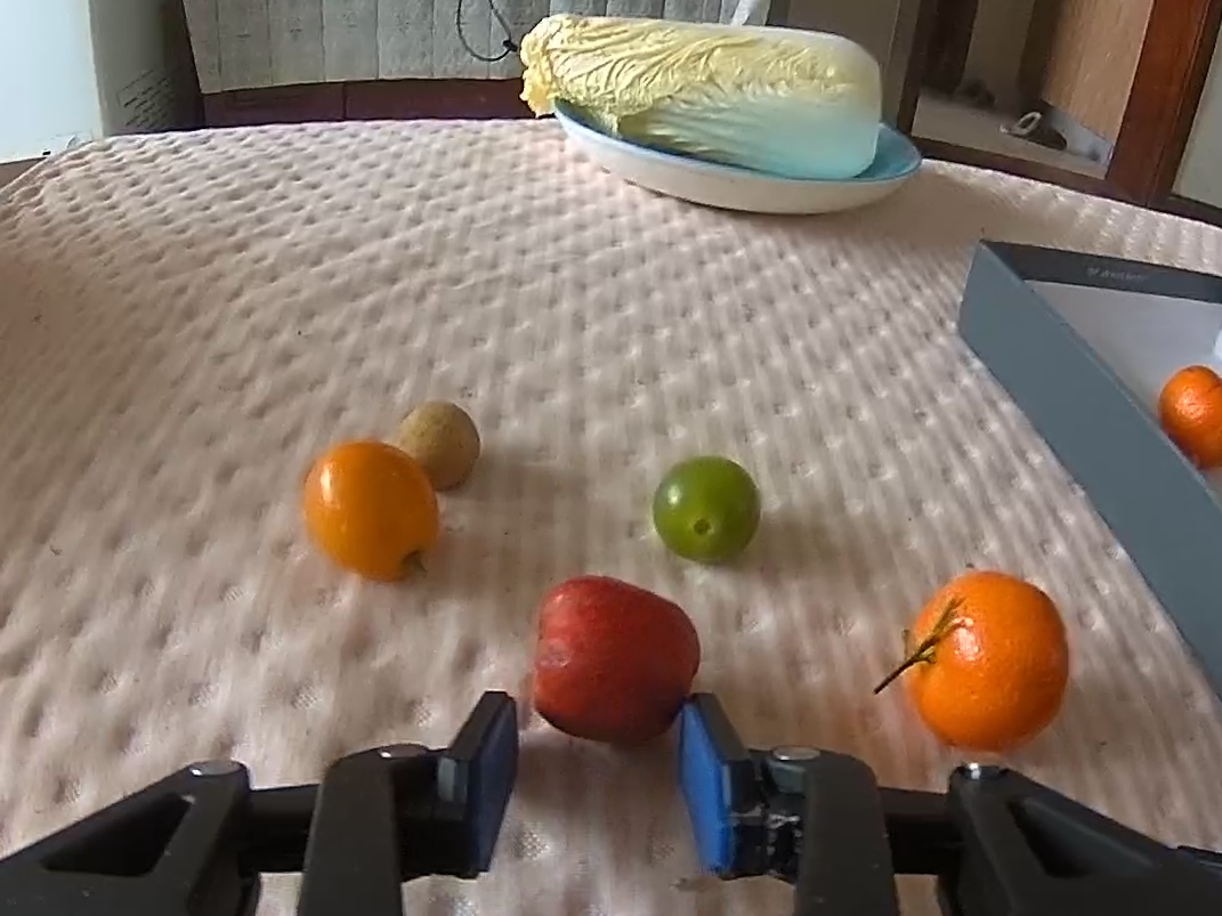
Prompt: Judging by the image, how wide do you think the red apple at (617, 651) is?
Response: 0.029 m

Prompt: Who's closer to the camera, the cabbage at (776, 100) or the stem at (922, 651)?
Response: the stem

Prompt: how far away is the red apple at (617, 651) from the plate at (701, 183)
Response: 0.292 m

